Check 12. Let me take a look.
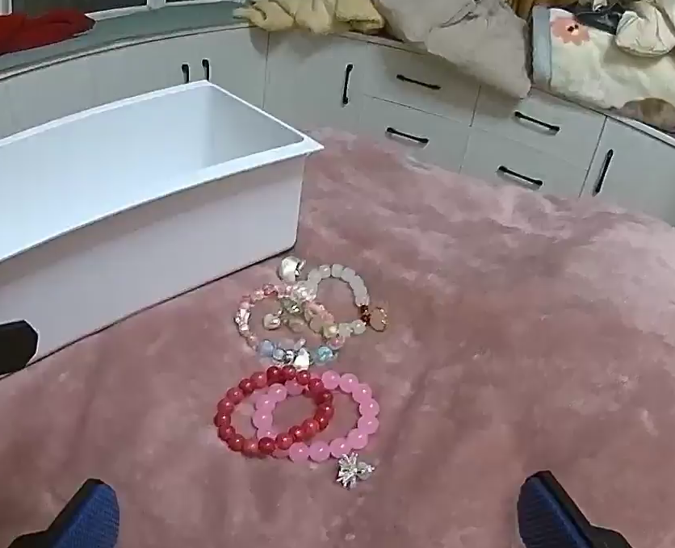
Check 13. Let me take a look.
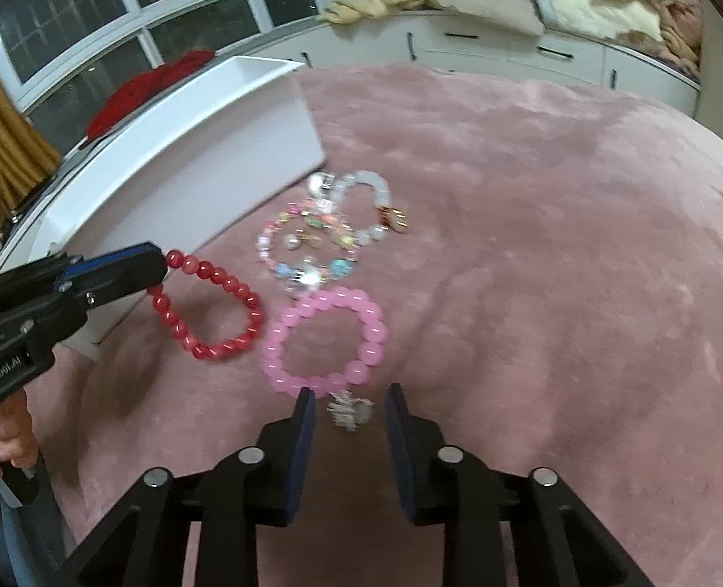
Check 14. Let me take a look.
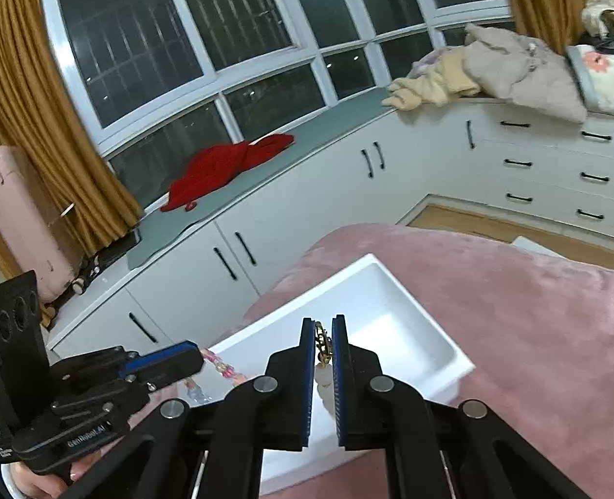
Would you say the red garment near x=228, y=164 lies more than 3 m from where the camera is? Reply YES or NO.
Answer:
NO.
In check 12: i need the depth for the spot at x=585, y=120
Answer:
1.176 m.
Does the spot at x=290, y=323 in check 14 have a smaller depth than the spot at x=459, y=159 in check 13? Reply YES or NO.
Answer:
NO.
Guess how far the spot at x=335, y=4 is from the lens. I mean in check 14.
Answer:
1.561 m.
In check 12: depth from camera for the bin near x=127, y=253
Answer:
0.301 m.
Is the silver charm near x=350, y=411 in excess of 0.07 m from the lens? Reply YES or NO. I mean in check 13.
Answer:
YES.
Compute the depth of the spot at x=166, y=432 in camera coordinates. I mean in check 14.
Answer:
0.058 m.
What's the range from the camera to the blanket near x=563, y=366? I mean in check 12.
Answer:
0.304 m.
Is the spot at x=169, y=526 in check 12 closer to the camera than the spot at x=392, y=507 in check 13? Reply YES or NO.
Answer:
NO.
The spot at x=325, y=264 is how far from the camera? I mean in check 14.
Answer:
0.521 m.
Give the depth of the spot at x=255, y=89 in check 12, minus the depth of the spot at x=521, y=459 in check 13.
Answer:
1.478 m.
